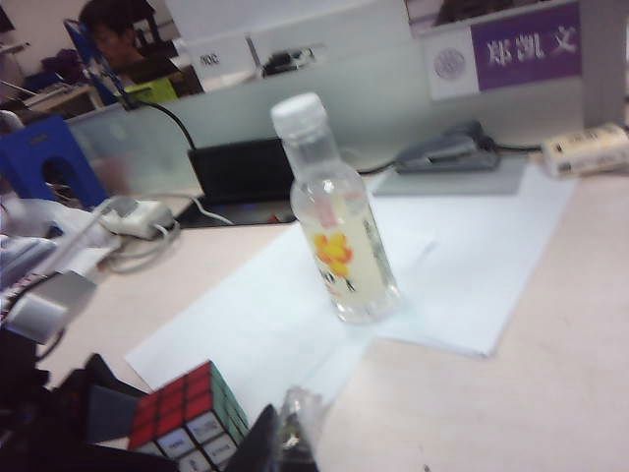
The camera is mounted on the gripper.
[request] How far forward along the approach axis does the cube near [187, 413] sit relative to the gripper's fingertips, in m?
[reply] 0.114m
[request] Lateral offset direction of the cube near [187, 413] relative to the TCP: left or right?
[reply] Left
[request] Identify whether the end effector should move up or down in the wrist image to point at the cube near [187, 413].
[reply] Down
